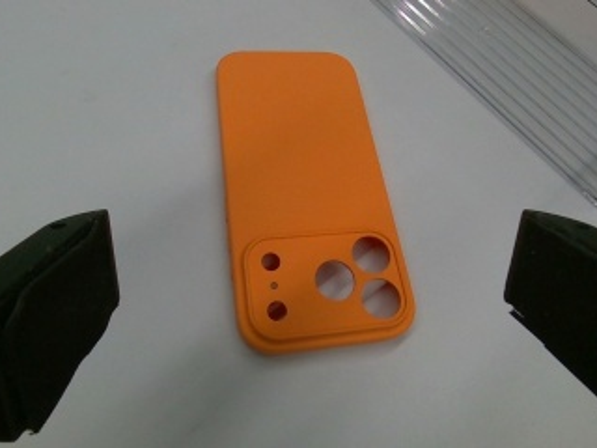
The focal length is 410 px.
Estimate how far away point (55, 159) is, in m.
0.186
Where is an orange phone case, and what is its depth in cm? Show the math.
Pixel: (310, 187)
Edge pixels: (226, 207), (384, 189)
Size in the image = √((384 - 226)² + (207 - 189)²) = 159 px
Physical size ≈ 7.4 cm
Depth = focal length × physical size / size in the image = 410 × 7.4 / 159 = 19.1 cm
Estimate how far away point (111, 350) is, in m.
0.158
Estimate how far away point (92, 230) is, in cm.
7.0
